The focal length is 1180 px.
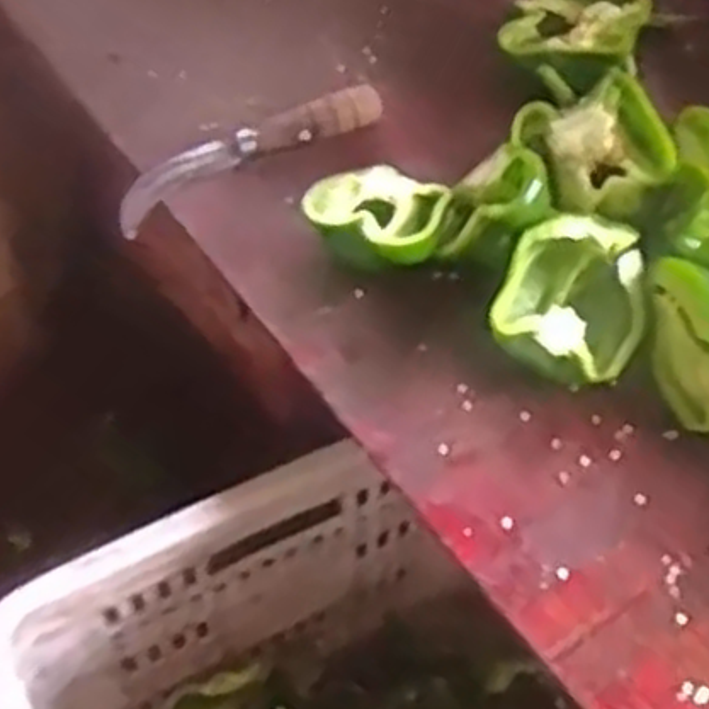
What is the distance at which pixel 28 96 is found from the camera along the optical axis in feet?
3.677

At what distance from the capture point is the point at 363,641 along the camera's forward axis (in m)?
0.993

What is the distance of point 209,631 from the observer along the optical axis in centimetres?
86.1

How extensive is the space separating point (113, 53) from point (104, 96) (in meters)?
0.094

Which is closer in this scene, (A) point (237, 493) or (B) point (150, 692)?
(A) point (237, 493)

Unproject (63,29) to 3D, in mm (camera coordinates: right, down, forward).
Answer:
(-225, -251, 894)

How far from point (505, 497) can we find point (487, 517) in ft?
0.057

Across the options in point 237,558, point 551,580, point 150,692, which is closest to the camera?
point 551,580

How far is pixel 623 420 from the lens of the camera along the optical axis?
665 millimetres

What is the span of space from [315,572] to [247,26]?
46.3cm

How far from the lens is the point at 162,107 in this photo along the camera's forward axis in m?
0.870

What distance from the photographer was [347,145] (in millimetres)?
814

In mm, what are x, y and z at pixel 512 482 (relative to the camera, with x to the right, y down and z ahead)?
(86, 67, 646)

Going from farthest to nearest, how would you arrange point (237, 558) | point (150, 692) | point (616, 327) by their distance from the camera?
point (150, 692) → point (237, 558) → point (616, 327)

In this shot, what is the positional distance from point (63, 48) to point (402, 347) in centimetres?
36.5

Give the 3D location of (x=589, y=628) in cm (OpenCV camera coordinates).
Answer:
(11.6, 13.3, 59.9)

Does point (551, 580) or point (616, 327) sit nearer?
point (551, 580)

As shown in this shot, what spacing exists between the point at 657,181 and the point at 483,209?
110 millimetres

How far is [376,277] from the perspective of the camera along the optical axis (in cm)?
74.1

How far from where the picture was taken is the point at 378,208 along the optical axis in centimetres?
73.1

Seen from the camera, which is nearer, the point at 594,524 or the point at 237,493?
the point at 594,524

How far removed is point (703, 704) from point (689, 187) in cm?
29.0

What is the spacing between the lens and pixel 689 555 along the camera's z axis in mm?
619
